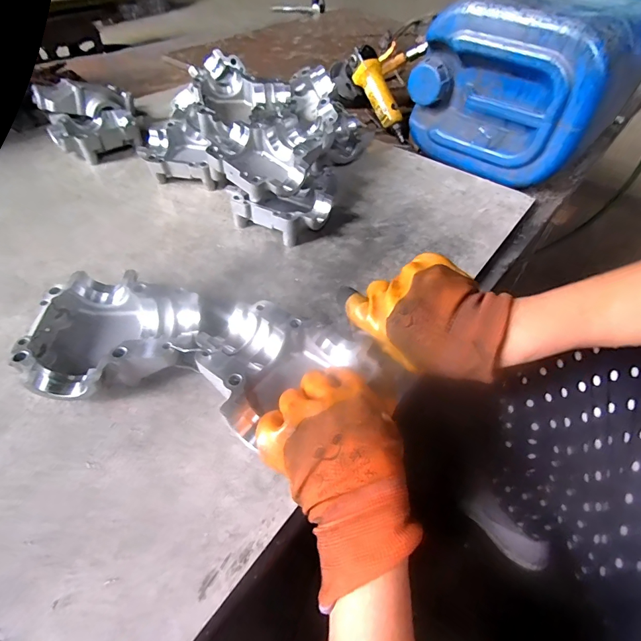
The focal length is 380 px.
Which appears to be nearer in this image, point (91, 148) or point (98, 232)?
point (98, 232)

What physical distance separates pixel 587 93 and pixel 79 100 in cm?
79.4

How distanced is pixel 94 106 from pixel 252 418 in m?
0.665

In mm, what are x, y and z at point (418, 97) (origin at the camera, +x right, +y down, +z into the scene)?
(170, -388, 658)

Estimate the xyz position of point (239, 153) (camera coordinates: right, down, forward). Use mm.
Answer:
(-114, -234, 534)

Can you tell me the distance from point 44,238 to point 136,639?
0.475 metres

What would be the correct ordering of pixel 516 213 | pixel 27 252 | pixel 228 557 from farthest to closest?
pixel 516 213 > pixel 27 252 > pixel 228 557

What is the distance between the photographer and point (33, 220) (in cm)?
52.5

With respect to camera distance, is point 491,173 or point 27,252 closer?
point 27,252

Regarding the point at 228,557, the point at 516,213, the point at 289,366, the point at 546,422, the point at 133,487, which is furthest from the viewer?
the point at 516,213

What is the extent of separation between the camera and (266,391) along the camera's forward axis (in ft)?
1.158

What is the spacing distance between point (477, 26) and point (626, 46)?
195mm

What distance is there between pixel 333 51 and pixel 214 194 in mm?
797

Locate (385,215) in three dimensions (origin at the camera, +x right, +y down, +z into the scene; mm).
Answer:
(96, -156, 563)

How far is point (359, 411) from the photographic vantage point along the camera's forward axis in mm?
264

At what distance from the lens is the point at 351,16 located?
134.7 cm

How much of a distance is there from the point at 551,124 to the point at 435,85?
193 mm

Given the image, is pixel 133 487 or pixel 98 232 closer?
pixel 133 487

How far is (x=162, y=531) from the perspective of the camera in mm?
279

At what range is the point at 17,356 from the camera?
324 millimetres

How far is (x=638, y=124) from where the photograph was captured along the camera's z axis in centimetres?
173.2

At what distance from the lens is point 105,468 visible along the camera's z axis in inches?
12.07

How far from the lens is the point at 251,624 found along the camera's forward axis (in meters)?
0.569
